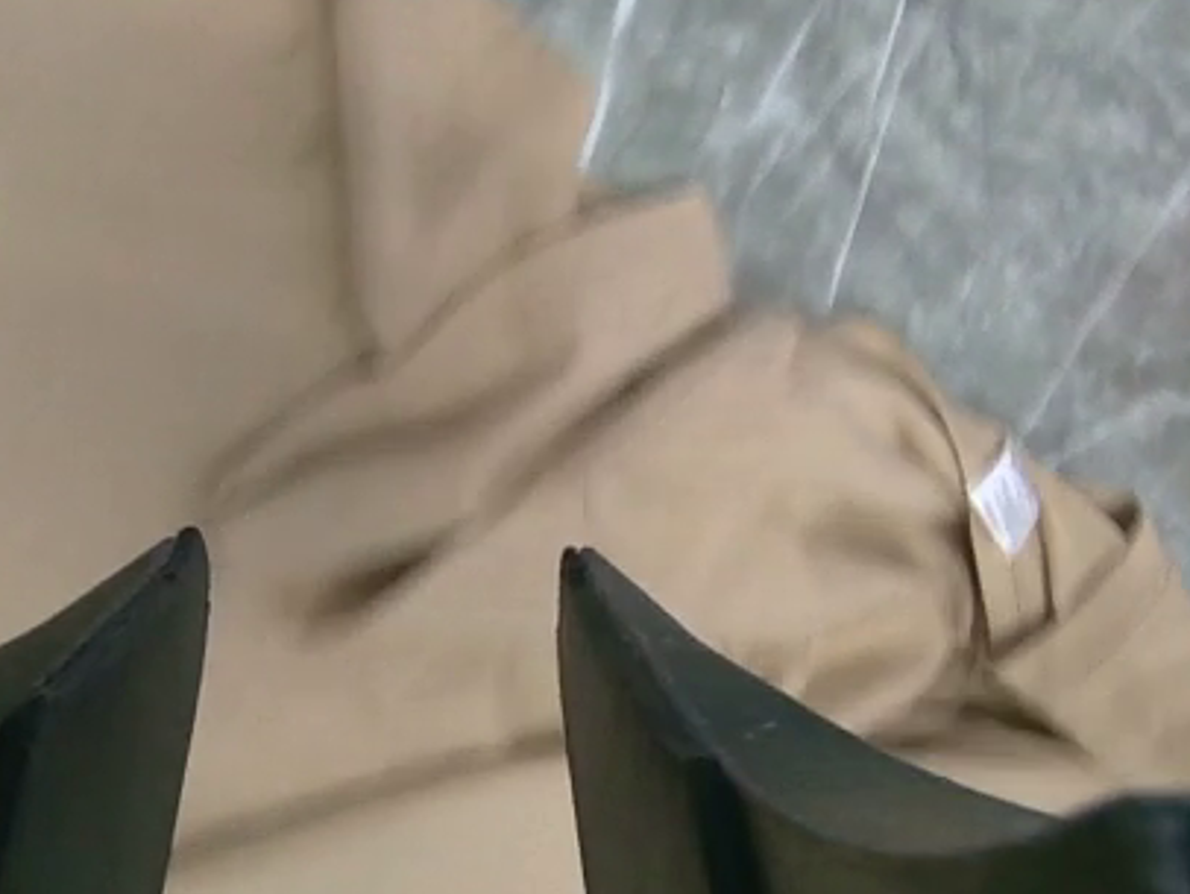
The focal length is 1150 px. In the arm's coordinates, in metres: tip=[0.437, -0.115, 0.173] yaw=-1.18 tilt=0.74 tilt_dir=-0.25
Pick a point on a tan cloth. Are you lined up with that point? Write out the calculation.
Tan cloth: pixel (259, 262)
Going straight down, the gripper lands at: (108, 338)
Error right in the image ≈ 0.038 m
Error up in the image ≈ 0.016 m
Image right, in the arm's axes = (cos(yaw), sin(yaw)) = (cos(-1.18), sin(-1.18)) = (0.381, -0.925)
Image up, in the arm's axes = (-sin(yaw), cos(yaw)) = (0.925, 0.381)
Move = error right * image right + error up * image up = 0.038 * (0.381, -0.925) + 0.016 * (0.925, 0.381) = (0.029, -0.029) m
New position = tip + move = (0.437, -0.115) + (0.029, -0.029) = (0.466, -0.144) m
Distance to move = sqrt(0.029^2 + (-0.029)^2) = 0.041 m
Lined up (within 0.02 m)? 0.041 >= 0.02, so no
